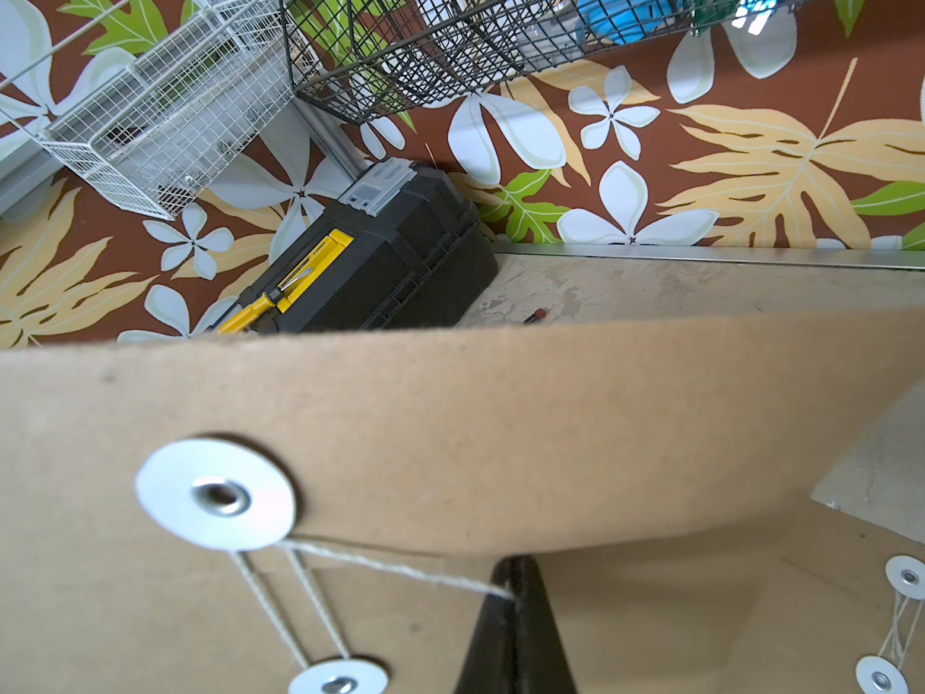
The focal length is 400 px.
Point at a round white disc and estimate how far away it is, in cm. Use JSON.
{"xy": [341, 684], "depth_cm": 10.3}
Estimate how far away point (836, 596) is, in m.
0.275
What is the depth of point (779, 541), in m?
0.091
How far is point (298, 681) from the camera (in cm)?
9.8
